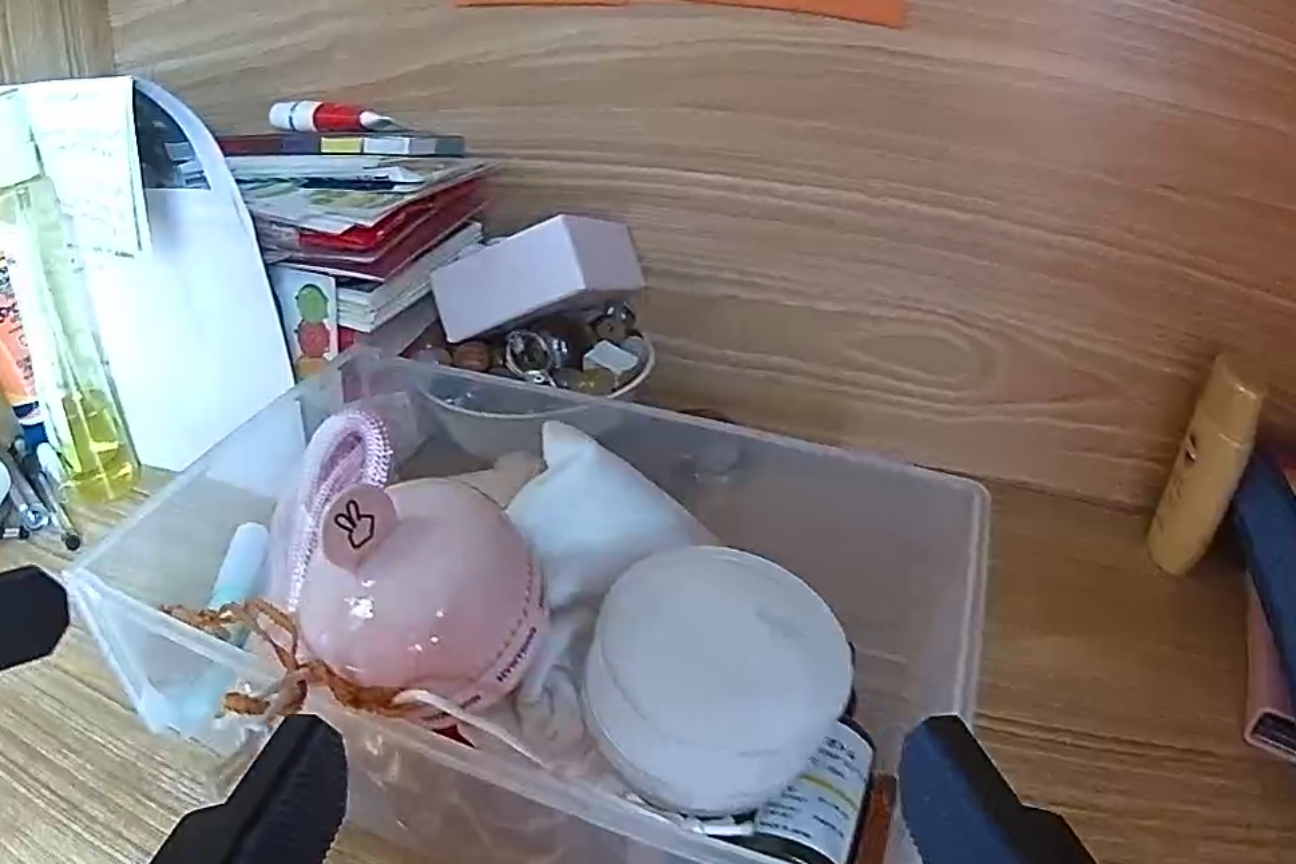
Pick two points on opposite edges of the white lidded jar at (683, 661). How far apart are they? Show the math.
Real size: about 6.4 cm
Endpoints: (600, 601), (814, 755)
Size in the image = sqrt((814 - 600)^2 + (755 - 601)^2) = 264 px
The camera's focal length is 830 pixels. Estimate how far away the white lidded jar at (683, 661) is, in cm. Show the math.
Depth = focal length * real size / size in the image = 830 * 6.4 / 264 = 20.1 cm
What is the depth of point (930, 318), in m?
0.357
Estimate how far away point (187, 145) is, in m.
0.264
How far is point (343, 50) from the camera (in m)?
0.369
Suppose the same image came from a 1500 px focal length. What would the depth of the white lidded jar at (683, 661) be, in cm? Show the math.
Depth = focal length * real size / size in the image = 1500 * 6.4 / 264 = 36.4 cm
